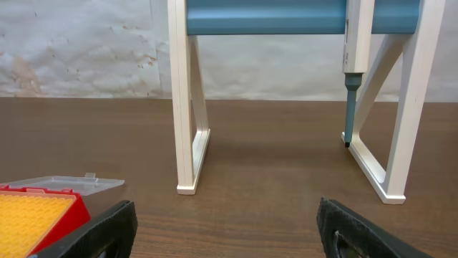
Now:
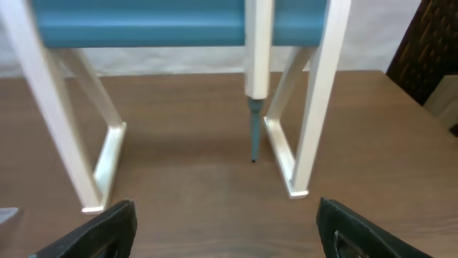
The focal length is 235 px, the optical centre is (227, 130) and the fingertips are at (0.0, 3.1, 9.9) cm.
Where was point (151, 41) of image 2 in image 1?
[268, 29]
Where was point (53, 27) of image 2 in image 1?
[197, 19]
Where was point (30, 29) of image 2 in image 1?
[182, 20]
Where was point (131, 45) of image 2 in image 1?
[252, 33]
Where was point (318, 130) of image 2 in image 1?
[415, 126]
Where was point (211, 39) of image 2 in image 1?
[316, 26]
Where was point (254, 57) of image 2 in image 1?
[356, 34]
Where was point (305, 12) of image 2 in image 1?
[401, 3]
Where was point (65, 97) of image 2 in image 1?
[189, 83]
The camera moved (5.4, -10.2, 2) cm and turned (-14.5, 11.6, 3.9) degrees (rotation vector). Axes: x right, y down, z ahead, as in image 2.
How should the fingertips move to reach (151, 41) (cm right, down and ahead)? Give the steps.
Match in image 1: (268, 29)
Lens distortion: small
With the camera's turn undone = (268, 29) rotated by (14.5, -11.6, -3.9) degrees = (212, -51)
Parallax in y = -51 - 41 = -92 px
Pixels from centre = -51 - 130 = -181 px
Depth = (focal length * move down - pixels from centre * move ahead) / parallax = (235 * (-10.2) - (-181) * 2) / (-92) = (-2397 - (-362)) / (-92) = -2035 / (-92) = 22.1 cm
Right of the camera = (x - centre x) * depth / focal length = (151 - 227) * 22.1 / 235 = -7.1 cm
Down from the camera = (y - centre y) * depth / focal length = (41 - 130) * 22.1 / 235 = -8.4 cm
Offset = (right, down, depth) - fingertips = (-7.1, -8.4, 22.1) - (0.0, 3.1, 9.9) = (-7.1, -11.5, 12.2) cm
Between the fingers? no
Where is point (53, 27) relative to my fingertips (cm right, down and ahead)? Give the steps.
Match in image 1: (197, 19)
Lens distortion: small
With the camera's turn undone = (197, 19) rotated by (14.5, -11.6, -3.9) degrees = (124, -71)
Parallax in y = -71 - 27 = -98 px
Pixels from centre = -71 - 130 = -201 px
Depth = (focal length * move down - pixels from centre * move ahead) / parallax = (235 * (-10.2) - (-201) * 2) / (-98) = (-2397 - (-402)) / (-98) = -1995 / (-98) = 20.4 cm
Right of the camera ~ -15.3 cm
Down from the camera ~ -9.0 cm
Offset = (right, down, depth) - fingertips = (-15.3, -9.0, 20.4) - (0.0, 3.1, 9.9) = (-15.3, -12.1, 10.5) cm
Between the fingers? no
